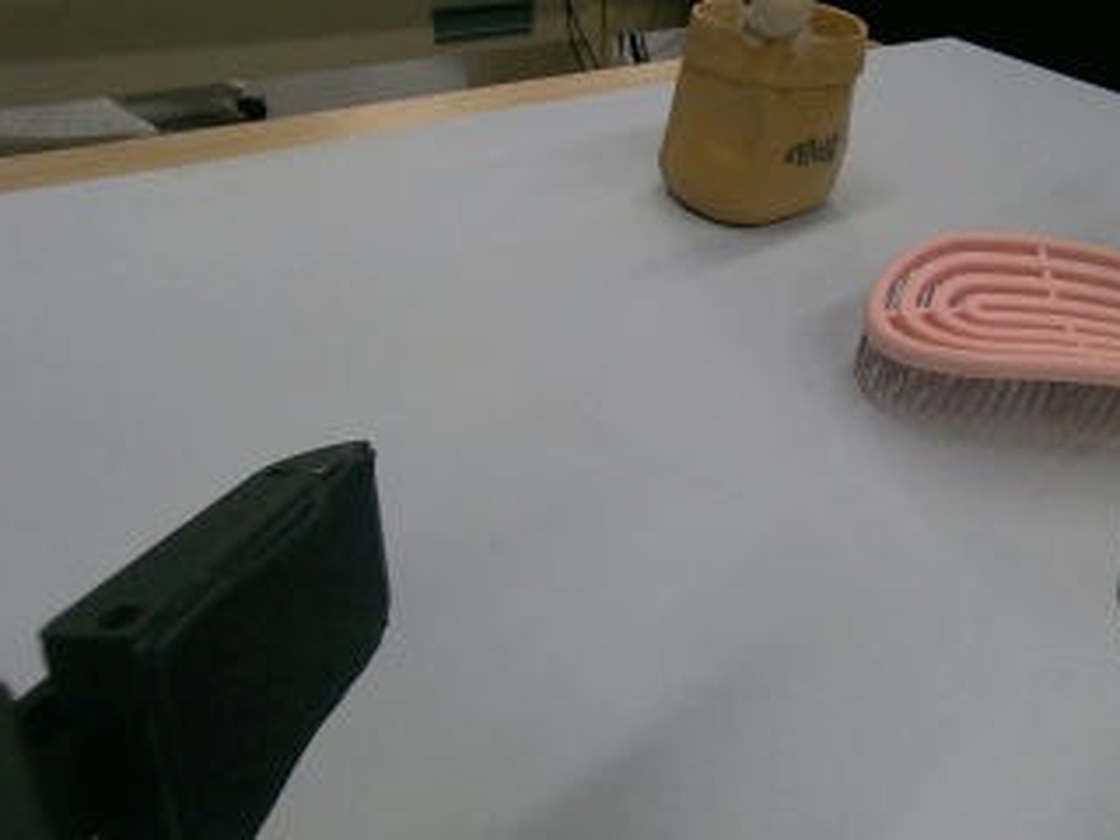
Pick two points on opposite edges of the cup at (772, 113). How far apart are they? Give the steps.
Real size ≈ 7.5 cm
Edge pixels: (672, 92), (843, 129)
Size in the image = √((843 − 672)² + (129 − 92)²) = 175 px
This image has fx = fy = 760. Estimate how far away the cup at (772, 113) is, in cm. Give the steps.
Distance = focal length × real size ÷ size in the image = 760 × 7.5 ÷ 175 = 32.6 cm
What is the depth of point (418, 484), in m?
0.20
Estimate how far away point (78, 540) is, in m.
0.18
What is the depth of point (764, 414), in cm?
23.8
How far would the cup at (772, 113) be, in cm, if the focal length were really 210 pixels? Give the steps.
Distance = focal length × real size ÷ size in the image = 210 × 7.5 ÷ 175 = 9.0 cm
